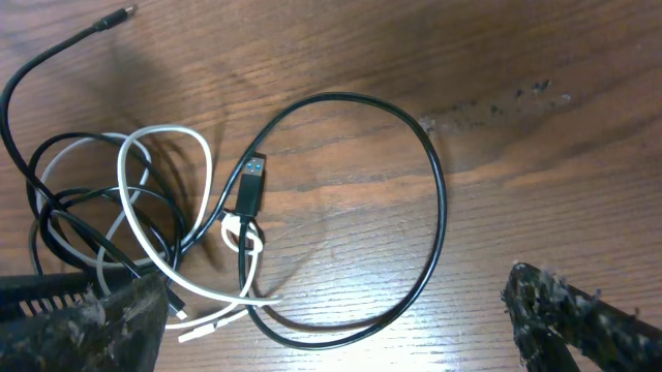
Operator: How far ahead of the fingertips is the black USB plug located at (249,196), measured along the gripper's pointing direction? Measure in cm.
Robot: 13.0 cm forward.
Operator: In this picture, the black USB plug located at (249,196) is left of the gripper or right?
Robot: Left, no doubt.
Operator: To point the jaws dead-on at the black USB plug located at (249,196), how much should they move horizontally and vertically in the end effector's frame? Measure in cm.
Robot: Move 5.3 cm left and 3.0 cm down.
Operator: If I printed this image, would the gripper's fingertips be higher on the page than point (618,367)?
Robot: Yes.
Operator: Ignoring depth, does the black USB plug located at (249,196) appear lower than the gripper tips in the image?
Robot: No.
